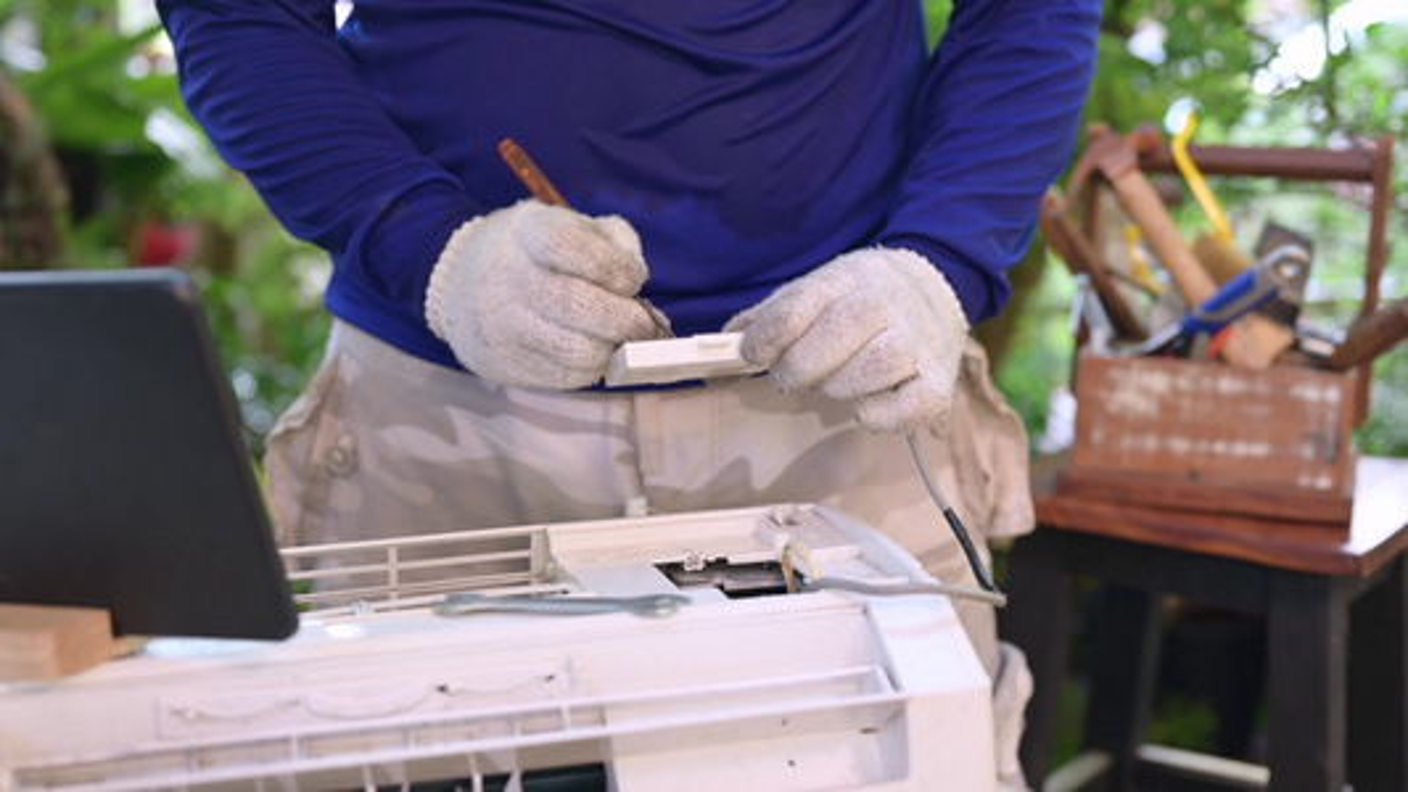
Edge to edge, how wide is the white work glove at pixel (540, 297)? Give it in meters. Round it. 0.1 m
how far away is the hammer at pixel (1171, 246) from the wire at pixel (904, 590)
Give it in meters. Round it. 0.7 m
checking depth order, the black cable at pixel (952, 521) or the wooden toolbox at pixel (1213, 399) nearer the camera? the black cable
